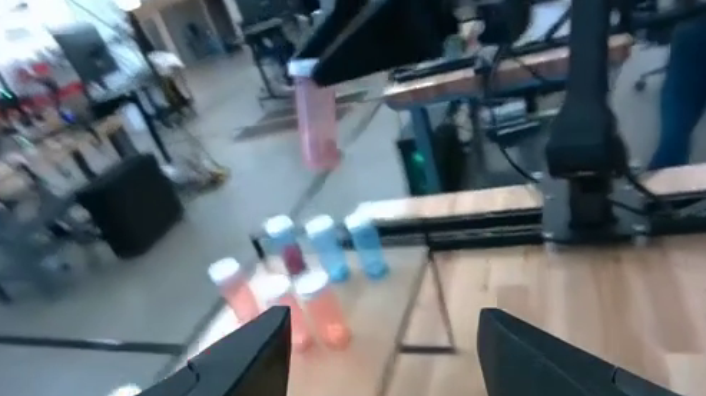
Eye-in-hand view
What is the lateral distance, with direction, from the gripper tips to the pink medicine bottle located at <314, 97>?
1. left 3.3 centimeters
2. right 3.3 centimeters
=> 1.
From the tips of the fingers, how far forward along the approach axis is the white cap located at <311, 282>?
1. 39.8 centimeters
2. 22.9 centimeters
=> 2.
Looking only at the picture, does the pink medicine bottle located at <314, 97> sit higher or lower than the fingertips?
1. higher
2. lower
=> 1.
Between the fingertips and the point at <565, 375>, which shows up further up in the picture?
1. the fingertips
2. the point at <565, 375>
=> 1.
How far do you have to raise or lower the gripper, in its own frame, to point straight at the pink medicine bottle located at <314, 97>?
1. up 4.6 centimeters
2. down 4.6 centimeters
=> 1.
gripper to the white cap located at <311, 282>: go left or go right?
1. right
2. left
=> 2.
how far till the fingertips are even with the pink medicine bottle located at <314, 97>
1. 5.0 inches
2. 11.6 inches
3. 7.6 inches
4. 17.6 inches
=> 3.
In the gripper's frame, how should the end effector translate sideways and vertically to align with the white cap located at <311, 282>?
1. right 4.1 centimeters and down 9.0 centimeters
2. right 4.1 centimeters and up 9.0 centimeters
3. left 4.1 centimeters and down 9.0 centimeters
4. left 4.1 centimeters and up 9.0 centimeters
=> 3.
